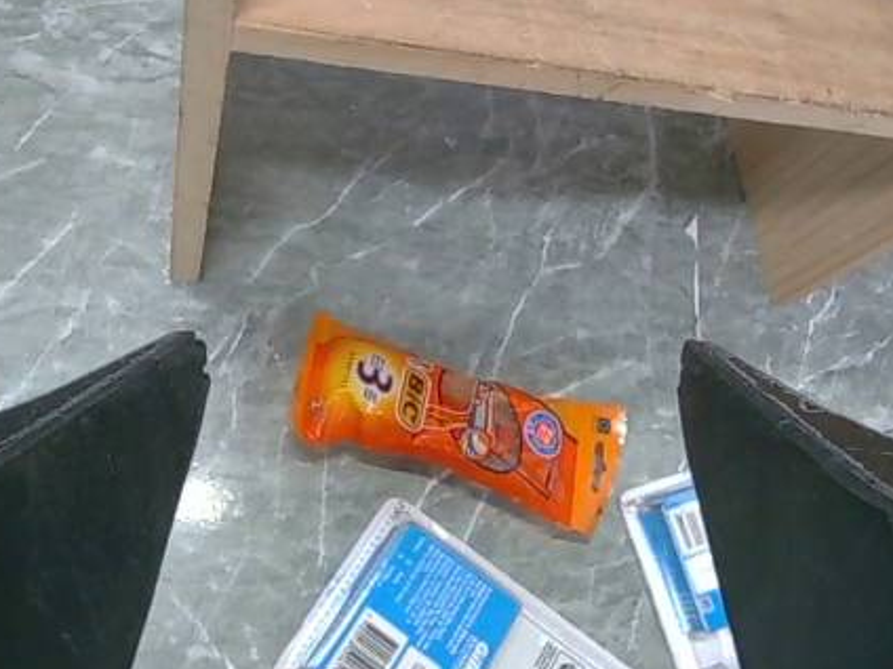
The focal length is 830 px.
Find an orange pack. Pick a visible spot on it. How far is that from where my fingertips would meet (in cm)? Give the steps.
Where the fingertips would meet: pixel (440, 355), depth: about 14.9 cm
Orange pack: pixel (544, 451), depth: about 43.6 cm
Ahead = object depth - fingertip depth = 43.6 - 14.9 = 28.7 cm
Right of the fingertips: about 4.4 cm
Down from the fingertips: about 8.5 cm
Straight-line distance = sqrt(ahead^2 + right^2 + down^2) = sqrt(28.7^2 + 4.4^2 + 8.5^2) = 30.3 cm
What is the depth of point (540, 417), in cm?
44.3
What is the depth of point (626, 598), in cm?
44.3
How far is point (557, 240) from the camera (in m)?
0.521
